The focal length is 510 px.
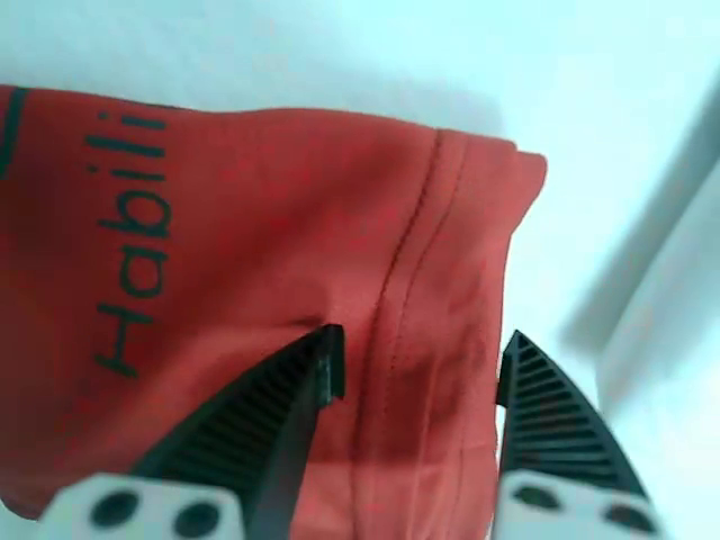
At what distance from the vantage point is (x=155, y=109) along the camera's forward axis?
11.3 cm

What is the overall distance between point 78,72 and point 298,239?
0.229ft

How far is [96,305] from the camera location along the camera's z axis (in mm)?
127

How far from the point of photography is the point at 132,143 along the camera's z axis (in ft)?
0.377

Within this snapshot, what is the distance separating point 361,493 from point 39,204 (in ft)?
0.358

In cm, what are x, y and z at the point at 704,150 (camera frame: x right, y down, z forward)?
(8.4, -3.0, 12.8)

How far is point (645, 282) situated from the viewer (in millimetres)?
137

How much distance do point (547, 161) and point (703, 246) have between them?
4.3 centimetres

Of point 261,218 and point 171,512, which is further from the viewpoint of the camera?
point 261,218

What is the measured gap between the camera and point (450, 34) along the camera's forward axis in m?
0.119

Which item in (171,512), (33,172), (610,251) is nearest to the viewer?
(171,512)

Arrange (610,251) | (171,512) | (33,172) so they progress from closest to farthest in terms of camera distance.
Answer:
1. (171,512)
2. (33,172)
3. (610,251)

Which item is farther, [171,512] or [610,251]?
[610,251]

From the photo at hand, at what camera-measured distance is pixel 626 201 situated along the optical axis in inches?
5.29

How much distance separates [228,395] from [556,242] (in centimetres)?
9.4

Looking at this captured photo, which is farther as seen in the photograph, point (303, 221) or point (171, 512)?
point (303, 221)

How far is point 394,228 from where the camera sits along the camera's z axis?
12.0 cm

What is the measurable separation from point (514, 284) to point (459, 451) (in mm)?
49

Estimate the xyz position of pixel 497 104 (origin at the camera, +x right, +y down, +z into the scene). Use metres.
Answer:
(0.031, -0.041, 0.125)

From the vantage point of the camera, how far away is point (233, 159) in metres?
0.116

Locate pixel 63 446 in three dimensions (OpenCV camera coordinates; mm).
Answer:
(-83, 47, 137)

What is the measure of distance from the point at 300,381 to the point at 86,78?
0.093 m

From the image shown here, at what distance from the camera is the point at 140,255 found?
12.3 centimetres
